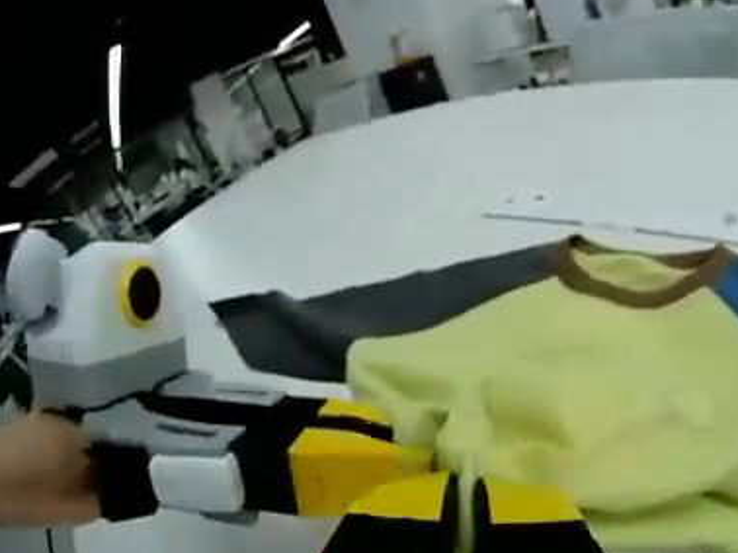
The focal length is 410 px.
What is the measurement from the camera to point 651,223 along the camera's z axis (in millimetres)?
285

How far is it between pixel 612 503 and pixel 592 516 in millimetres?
15

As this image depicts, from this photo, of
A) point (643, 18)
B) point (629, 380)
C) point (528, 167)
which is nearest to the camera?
point (629, 380)

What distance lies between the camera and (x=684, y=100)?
0.49 meters

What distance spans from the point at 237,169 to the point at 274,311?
5.36m

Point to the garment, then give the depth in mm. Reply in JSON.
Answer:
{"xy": [590, 387], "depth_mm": 181}

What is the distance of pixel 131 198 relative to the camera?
466.1 cm

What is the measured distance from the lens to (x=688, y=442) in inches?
4.84

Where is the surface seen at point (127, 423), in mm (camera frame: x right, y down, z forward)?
(-95, 53, 132)

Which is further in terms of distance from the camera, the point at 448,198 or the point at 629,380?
the point at 448,198

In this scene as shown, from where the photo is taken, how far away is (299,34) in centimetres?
480.0

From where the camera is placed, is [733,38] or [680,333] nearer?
[680,333]

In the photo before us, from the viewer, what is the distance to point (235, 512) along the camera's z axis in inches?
4.69

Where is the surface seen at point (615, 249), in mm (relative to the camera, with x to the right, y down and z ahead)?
(191, -22, 282)

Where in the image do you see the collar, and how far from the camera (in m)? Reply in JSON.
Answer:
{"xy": [649, 270], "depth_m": 0.235}

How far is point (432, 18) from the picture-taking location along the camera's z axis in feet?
7.64

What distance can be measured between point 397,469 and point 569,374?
0.12 meters

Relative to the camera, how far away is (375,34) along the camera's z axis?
2.70m

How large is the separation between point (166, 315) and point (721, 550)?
0.844 feet
